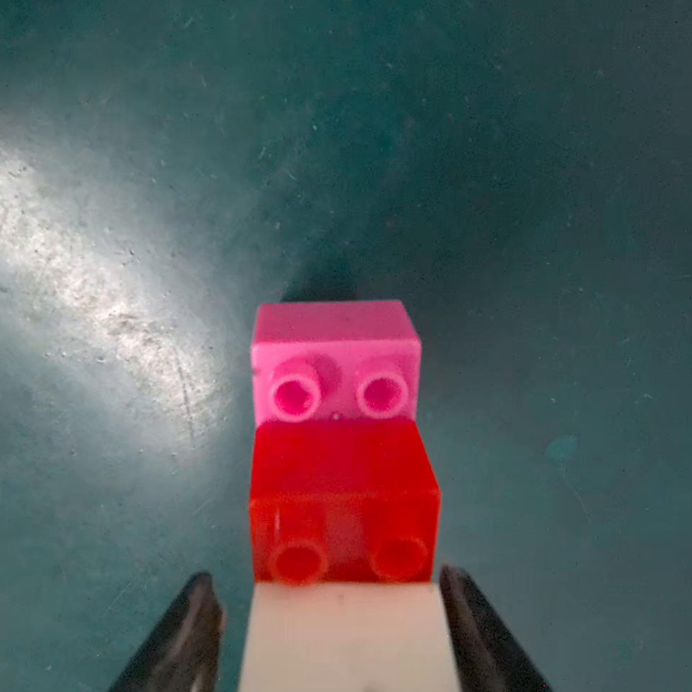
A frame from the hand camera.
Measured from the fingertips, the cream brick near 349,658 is 0.020 meters away.
